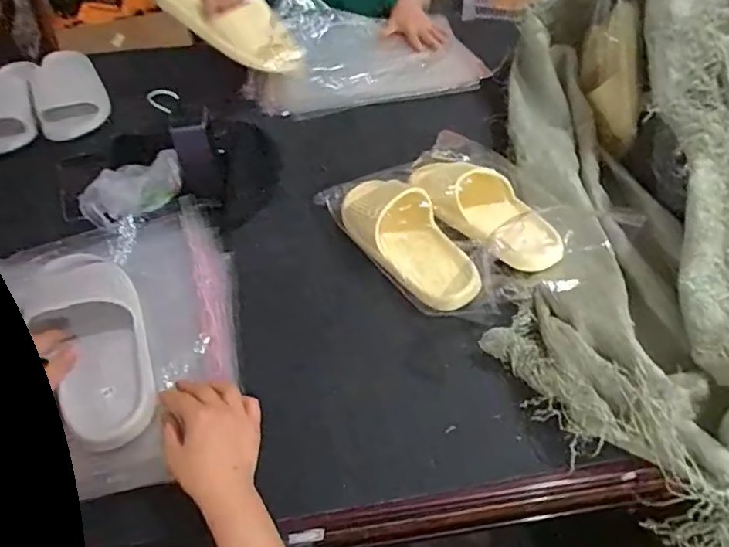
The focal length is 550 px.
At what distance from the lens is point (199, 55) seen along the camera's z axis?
102.3 centimetres

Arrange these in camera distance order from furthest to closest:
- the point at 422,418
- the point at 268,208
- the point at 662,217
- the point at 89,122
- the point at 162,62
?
the point at 162,62, the point at 89,122, the point at 268,208, the point at 662,217, the point at 422,418

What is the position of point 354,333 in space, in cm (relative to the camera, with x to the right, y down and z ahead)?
(-1.3, 7.3, 67.0)

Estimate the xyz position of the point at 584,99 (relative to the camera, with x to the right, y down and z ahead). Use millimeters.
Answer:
(358, -283, 893)

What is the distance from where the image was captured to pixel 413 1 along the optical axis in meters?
1.187

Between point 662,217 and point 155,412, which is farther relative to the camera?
point 662,217

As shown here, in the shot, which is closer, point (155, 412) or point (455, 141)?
point (155, 412)

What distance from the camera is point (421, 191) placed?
70.0 centimetres

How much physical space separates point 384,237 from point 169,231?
0.281m

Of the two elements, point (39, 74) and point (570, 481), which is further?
point (39, 74)

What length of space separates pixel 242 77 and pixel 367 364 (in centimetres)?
59.6

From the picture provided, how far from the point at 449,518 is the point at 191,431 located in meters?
0.271

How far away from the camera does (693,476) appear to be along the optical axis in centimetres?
47.6

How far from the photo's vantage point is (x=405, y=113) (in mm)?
976

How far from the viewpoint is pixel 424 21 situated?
1188 mm

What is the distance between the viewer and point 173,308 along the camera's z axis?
25.53 inches

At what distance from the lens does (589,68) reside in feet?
2.937

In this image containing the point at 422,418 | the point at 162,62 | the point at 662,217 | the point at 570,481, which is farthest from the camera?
the point at 162,62

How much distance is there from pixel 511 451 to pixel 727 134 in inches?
16.57

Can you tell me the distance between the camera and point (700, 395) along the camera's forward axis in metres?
0.522

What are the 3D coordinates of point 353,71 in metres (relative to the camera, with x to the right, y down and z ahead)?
(-0.020, -0.360, 0.980)

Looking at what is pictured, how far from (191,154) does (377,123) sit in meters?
0.361

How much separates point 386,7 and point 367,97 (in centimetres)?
42.5
